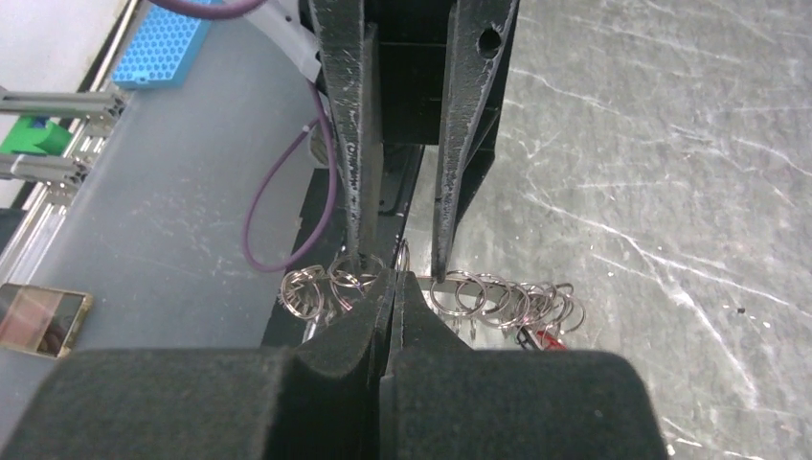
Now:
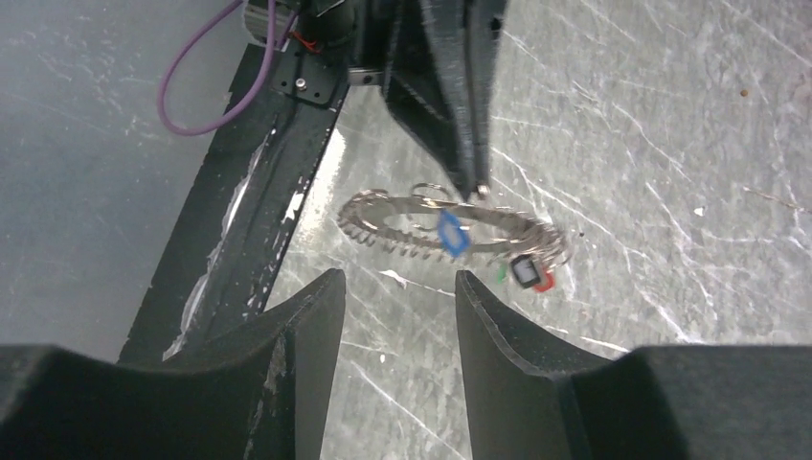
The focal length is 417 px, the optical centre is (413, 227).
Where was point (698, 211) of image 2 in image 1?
out of view
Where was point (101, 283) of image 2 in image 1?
hidden
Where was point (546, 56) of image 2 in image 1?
[628, 106]
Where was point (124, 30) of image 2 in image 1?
[213, 182]
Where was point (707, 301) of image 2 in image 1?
out of view
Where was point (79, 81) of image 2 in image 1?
[179, 234]
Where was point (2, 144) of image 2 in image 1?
[120, 301]
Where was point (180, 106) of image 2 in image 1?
[258, 240]
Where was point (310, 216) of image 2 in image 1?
hidden
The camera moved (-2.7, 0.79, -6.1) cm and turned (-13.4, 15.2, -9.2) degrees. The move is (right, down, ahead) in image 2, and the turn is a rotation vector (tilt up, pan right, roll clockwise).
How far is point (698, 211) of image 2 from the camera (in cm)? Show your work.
Match in image 1: out of view, so can't triangulate
Depth ≈ 48.1 cm
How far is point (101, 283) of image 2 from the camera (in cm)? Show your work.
Match in image 1: hidden, so can't triangulate
Depth ≈ 42.8 cm
